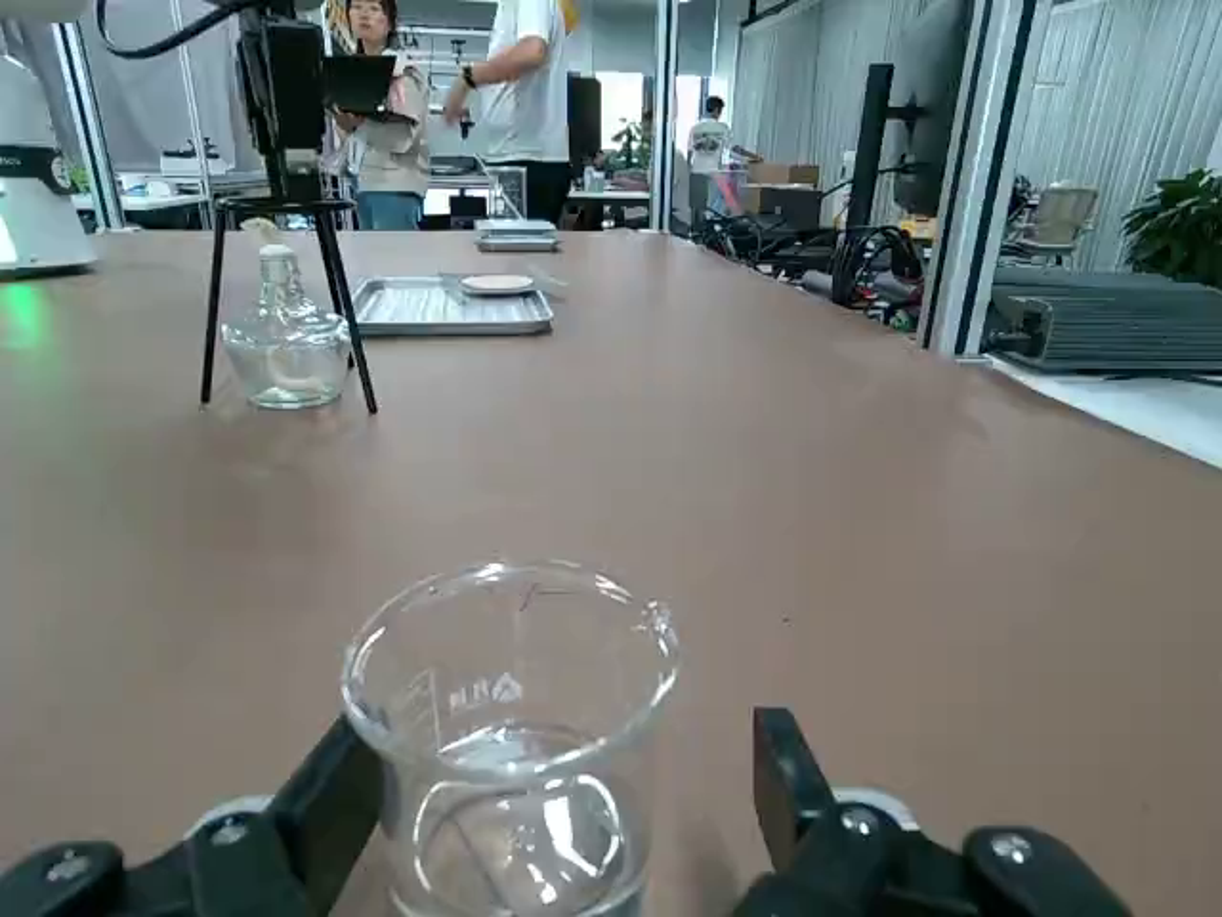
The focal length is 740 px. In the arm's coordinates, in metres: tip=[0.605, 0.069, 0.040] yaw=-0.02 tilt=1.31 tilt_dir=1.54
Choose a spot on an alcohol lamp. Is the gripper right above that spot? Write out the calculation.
Alcohol lamp: pixel (287, 342)
Where the gripper would land: (572, 793)
Offset right in the image ~ -0.194 m
Offset up in the image ~ 0.327 m
Image right, in the arm's axes = (cos(yaw), sin(yaw)) = (cos(-0.02), sin(-0.02)) = (1.000, -0.020)
Image up, in the arm's axes = (-sin(yaw), cos(yaw)) = (0.020, 1.000)
Move = offset right * image right + offset up * image up = -0.194 * (1.000, -0.020) + 0.327 * (0.020, 1.000) = (-0.187, 0.331) m
Goal = tip + move = (0.605, 0.069) + (-0.187, 0.331) = (0.418, 0.400) m
Distance to move = sqrt((-0.187)**2 + 0.331**2) = 0.380 m
Lined up (within 0.02 m)? 0.380 >= 0.02, so no
